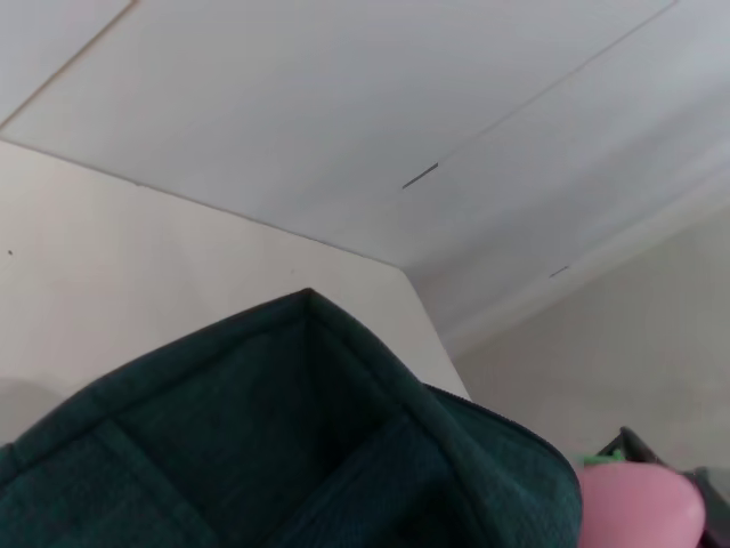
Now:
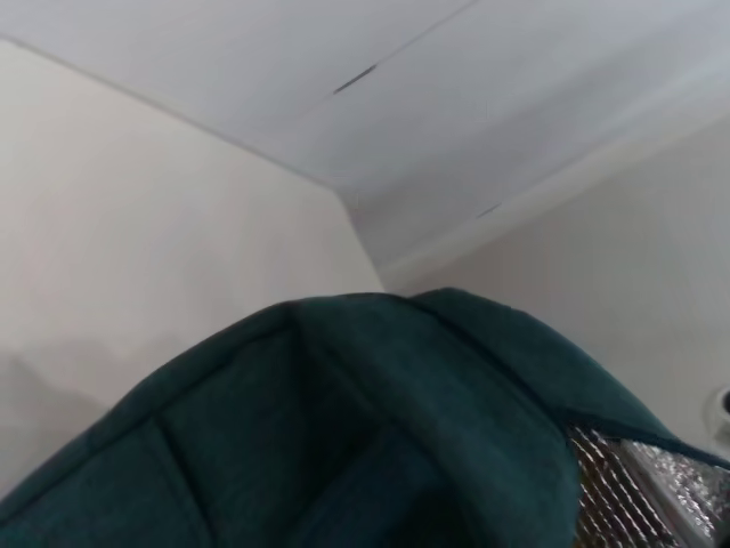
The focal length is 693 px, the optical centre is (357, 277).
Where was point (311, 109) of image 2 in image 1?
[378, 205]
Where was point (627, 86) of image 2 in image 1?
[681, 159]
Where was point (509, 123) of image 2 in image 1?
[565, 200]
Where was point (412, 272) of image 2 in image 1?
[478, 334]
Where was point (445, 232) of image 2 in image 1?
[509, 296]
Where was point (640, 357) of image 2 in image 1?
[716, 419]
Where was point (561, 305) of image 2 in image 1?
[631, 366]
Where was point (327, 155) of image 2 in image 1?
[393, 240]
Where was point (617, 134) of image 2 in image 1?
[677, 200]
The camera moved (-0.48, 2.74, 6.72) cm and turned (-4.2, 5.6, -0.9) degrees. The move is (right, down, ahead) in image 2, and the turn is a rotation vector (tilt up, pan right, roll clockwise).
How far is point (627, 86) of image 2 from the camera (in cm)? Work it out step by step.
In image 1: (681, 159)
Lens distortion: small
Without the rotation = (681, 159) rotated by (4.2, -5.6, 0.9) degrees = (608, 116)
Shift in y = 116 - 86 = 30 px
Pixels from centre = 116 - 277 = -161 px
Depth = (focal length * move down - pixels from centre * move ahead) / shift = (693 * 2.74 - (-161) * 6.72) / 30 = (1898.82 - (-1081.92)) / 30 = 2980.74 / 30 = 99.4 cm
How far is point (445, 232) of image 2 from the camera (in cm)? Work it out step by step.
In image 1: (509, 296)
Lens distortion: small
Without the rotation = (509, 296) rotated by (4.2, -5.6, 0.9) degrees = (439, 247)
Shift in y = 247 - 232 = 15 px
Pixels from centre = 247 - 277 = -30 px
Depth = (focal length * move down - pixels from centre * move ahead) / shift = (693 * 2.74 - (-30) * 6.72) / 15 = (1898.82 - (-201.6)) / 15 = 2100.42 / 15 = 140.0 cm
